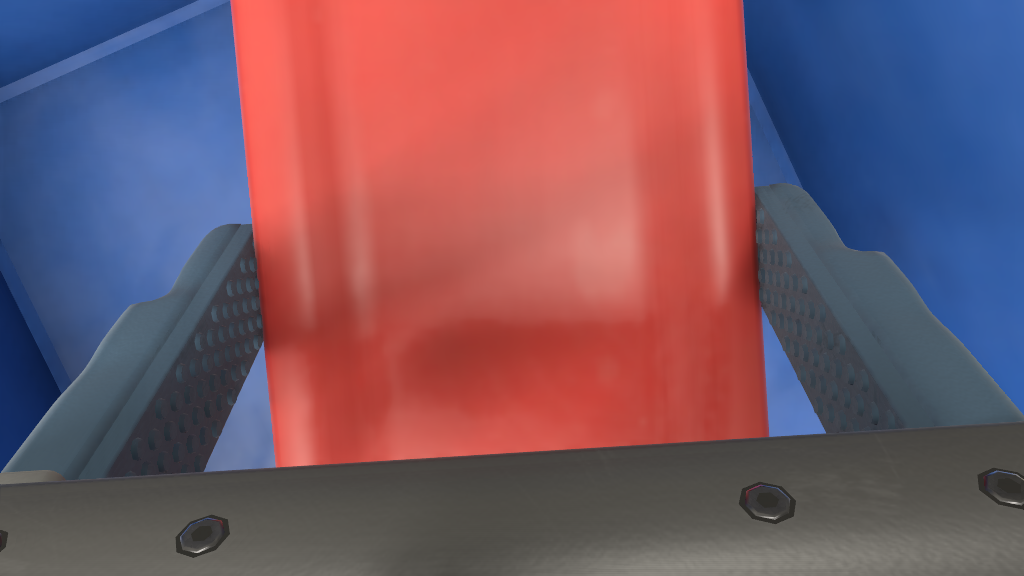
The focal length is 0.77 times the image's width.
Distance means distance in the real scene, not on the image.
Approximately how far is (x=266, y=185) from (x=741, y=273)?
0.304 ft

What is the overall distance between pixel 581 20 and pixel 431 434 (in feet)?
0.283

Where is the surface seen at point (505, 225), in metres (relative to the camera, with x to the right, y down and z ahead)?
(-0.001, -0.012, 0.156)

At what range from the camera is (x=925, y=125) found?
0.206 m

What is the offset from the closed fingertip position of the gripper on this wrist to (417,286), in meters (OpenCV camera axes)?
(-0.017, 0.008, -0.006)

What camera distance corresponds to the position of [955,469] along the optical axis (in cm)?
7.1

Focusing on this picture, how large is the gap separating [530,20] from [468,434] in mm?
82

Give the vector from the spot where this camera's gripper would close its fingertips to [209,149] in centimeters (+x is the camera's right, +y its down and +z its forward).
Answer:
(-10.0, -3.8, 10.2)

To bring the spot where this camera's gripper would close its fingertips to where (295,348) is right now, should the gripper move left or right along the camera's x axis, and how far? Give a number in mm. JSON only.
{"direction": "left", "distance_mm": 41}

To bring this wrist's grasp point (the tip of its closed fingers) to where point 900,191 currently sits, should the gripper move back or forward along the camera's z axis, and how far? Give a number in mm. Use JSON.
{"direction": "forward", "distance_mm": 64}

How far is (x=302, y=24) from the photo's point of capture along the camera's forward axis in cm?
15.3

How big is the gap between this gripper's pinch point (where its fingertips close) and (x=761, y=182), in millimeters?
147

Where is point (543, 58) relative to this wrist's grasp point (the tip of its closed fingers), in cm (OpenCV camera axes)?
(0.7, -3.6, -0.9)

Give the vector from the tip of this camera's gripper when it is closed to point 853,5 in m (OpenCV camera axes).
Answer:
(0.092, -0.067, 0.047)

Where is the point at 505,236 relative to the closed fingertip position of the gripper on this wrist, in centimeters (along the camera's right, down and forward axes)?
(0.0, -0.2, -0.7)

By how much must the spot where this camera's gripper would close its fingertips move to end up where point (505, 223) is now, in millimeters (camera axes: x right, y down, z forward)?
(0, -4, -7)

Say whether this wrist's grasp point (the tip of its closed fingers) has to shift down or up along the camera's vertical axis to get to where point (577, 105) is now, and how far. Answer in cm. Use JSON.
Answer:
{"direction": "up", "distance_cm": 2.7}

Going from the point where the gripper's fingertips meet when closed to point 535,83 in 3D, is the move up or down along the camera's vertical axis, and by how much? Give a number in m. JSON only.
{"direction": "up", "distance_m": 0.031}

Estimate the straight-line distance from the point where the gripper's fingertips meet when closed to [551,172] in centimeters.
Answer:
1.9

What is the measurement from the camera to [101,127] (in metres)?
0.263
